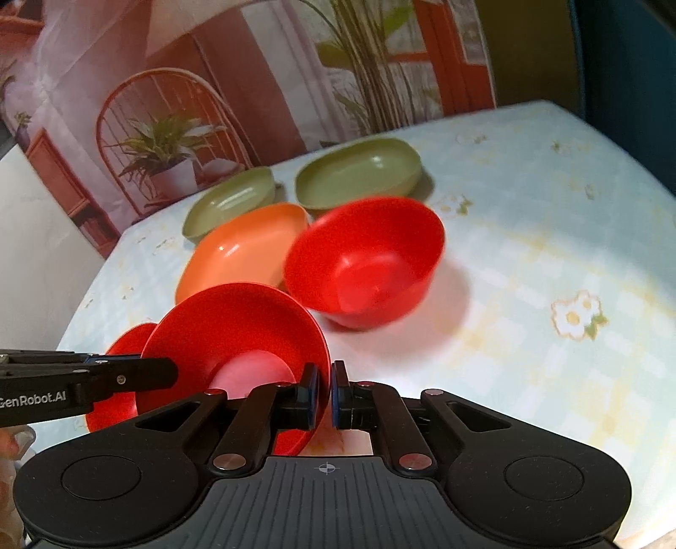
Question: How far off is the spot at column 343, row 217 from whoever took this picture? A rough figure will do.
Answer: roughly 26 centimetres

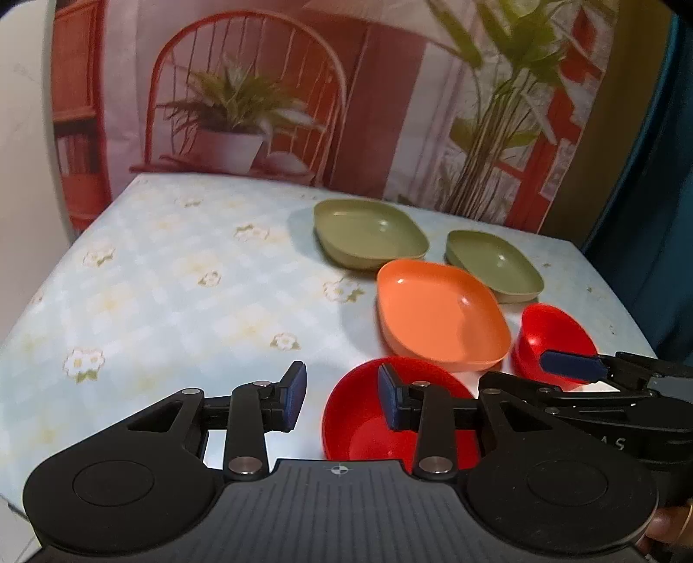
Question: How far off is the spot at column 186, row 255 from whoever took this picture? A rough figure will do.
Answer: roughly 33 centimetres

